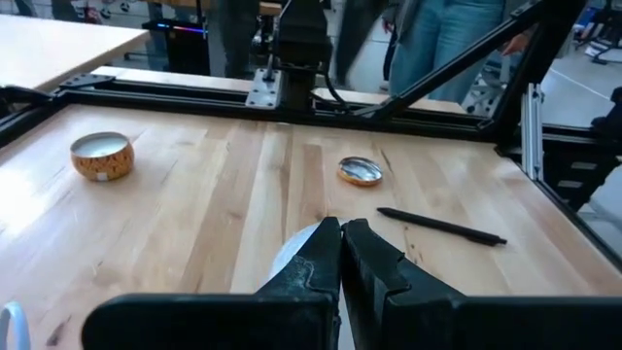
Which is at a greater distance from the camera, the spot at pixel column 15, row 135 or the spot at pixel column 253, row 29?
Between the spot at pixel column 253, row 29 and the spot at pixel column 15, row 135, the one that lies farther from the camera is the spot at pixel column 15, row 135.
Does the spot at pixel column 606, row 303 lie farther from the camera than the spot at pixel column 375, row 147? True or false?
false
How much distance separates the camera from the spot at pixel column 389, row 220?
The photo places the spot at pixel column 389, row 220 at a depth of 36.1 cm.
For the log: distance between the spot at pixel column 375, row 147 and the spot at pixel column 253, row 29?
The spot at pixel column 375, row 147 and the spot at pixel column 253, row 29 sit about 33.0 cm from each other.
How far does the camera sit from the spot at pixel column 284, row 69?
The camera is separated from the spot at pixel column 284, row 69 by 48.7 cm.
